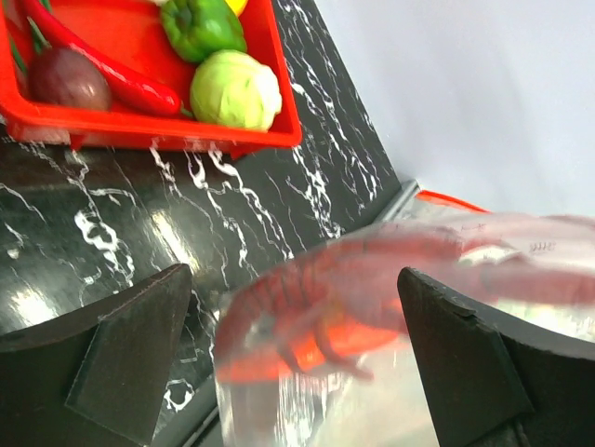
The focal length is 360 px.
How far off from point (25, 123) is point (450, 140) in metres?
0.697

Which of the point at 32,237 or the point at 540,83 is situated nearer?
the point at 32,237

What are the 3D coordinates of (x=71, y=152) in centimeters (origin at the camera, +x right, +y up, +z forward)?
(-20.4, 6.7, 32.2)

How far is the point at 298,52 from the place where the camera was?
609mm

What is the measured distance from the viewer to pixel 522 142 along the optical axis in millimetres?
662

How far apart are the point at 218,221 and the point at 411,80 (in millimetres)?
511

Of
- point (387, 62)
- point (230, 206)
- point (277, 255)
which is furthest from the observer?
point (387, 62)

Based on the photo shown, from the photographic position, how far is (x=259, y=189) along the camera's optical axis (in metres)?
0.477

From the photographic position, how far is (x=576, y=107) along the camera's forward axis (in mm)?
596

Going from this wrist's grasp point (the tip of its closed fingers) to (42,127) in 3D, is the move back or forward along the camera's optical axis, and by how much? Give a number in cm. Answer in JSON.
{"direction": "forward", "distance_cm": 9.6}

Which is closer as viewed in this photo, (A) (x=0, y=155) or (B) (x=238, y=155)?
(A) (x=0, y=155)

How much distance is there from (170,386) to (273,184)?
0.275 meters

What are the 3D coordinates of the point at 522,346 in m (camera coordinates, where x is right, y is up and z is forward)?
(0.043, -0.023, 0.068)

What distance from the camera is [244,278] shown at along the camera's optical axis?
1.407ft

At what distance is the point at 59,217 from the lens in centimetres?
30.5

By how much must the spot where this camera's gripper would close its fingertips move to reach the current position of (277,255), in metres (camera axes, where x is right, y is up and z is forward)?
(-0.026, -0.018, 0.326)

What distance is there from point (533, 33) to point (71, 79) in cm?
66.2

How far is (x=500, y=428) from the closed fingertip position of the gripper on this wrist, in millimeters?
91

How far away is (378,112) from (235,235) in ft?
1.545

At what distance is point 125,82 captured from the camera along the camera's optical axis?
0.331 m

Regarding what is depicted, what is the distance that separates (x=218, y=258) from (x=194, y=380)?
128 millimetres

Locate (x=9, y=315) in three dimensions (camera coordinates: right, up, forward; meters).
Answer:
(-0.216, -0.066, 0.268)

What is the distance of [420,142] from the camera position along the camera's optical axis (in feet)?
2.485

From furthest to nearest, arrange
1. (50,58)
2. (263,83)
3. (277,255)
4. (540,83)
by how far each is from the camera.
(540,83)
(277,255)
(263,83)
(50,58)

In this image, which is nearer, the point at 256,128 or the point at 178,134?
the point at 178,134

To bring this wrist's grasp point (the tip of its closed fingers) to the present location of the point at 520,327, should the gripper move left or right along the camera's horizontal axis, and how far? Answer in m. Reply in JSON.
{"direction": "right", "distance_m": 0.057}

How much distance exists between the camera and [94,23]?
360mm
